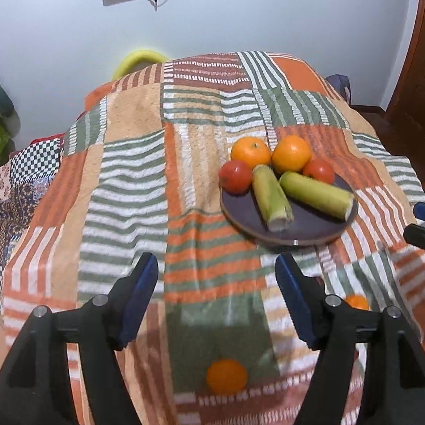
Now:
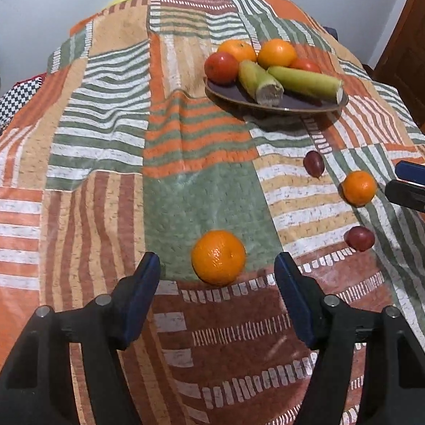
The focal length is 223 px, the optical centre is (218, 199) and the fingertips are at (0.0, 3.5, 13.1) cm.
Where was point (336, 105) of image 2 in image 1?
[344, 223]
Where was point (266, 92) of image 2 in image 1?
[277, 222]
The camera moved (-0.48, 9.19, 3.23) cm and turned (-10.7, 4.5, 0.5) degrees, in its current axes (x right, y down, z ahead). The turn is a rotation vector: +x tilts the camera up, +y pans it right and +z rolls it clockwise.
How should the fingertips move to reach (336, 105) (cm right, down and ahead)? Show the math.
In image 1: (344, 223)
Lens distortion: too large to triangulate
Estimated depth ≈ 22.0 cm
Right of the camera ≈ 14.0 cm
Down from the camera ≈ -11.1 cm
Offset = (right, down, depth) − fingertips = (14.0, -11.1, 22.0) − (0.0, 3.5, 13.1) = (14.0, -14.6, 8.9) cm
Between the fingers? no
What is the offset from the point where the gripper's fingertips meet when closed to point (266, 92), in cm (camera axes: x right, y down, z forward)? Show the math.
In image 1: (277, 222)
Lens distortion: too large to triangulate
Estimated depth ≈ 21.2 cm
Right of the camera ≈ 5.1 cm
Down from the camera ≈ -11.3 cm
Offset = (right, down, depth) − fingertips = (5.1, -11.3, 21.2) − (0.0, 3.5, 13.1) = (5.1, -14.8, 8.1) cm
Between the fingers? no
